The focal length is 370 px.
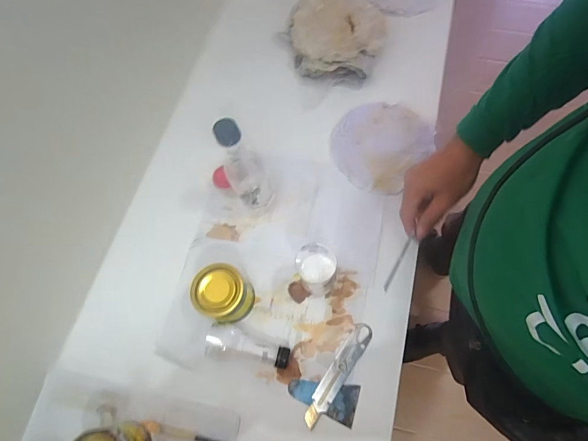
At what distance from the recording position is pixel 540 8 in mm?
1791

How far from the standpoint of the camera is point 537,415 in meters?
0.420

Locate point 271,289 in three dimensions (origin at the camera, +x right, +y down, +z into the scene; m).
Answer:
(-0.034, 0.109, 0.584)

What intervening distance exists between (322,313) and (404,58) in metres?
0.599

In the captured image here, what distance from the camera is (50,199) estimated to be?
1.944 ft

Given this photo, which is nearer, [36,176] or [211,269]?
[211,269]

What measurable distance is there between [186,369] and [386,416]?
29.3 cm

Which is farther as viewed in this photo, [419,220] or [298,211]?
[298,211]

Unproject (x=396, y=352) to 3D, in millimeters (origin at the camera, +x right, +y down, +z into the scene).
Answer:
(149, 190, 524)

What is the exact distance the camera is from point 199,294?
1.686 feet

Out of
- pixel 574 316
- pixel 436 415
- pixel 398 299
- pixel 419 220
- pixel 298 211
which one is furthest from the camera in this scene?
pixel 436 415

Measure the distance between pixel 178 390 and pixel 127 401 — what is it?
7.2 centimetres

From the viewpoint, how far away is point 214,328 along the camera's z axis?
52.9cm

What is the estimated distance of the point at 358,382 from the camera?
20.40 inches

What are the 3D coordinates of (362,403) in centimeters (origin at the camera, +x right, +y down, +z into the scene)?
(9.6, 25.4, 50.7)

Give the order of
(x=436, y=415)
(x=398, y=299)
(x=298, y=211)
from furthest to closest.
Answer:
(x=436, y=415)
(x=298, y=211)
(x=398, y=299)

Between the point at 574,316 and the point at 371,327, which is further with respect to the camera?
the point at 371,327

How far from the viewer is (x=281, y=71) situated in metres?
0.739

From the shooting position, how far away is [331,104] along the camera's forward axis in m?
0.712

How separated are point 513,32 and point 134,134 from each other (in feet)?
6.417

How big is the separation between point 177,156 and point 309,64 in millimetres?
294

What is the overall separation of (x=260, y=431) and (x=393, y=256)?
1.034 feet

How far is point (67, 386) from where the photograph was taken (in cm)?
57.0
